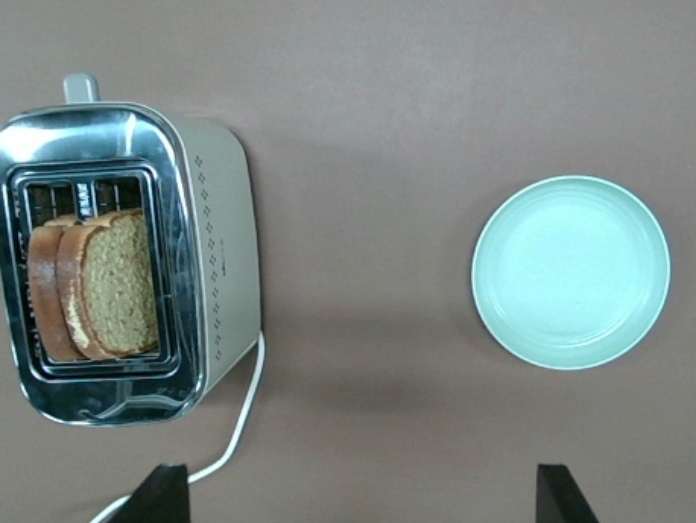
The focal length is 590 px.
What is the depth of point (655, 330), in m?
0.620
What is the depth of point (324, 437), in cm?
64.7
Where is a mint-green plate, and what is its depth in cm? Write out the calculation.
Pixel: (570, 268)
Opposite edges: (471, 272), (669, 272)
Size in the image = 669 - 471 = 198 px
True size: about 20.0 cm
Depth = focal length * true size / size in the image = 590 * 20.0 / 198 = 59.6 cm
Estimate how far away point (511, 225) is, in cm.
60.4
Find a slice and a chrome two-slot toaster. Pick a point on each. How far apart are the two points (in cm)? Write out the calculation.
Slice: at (104, 275), depth: about 41.8 cm
Chrome two-slot toaster: at (84, 160), depth: about 42.9 cm
Difference in the image plane: about 8.7 cm
Depth difference = 42.9 - 41.8 = 1.1 cm
Straight-line distance = sqrt(difference in the image plane^2 + depth difference^2) = sqrt(8.7^2 + 1.1^2) = 8.8 cm
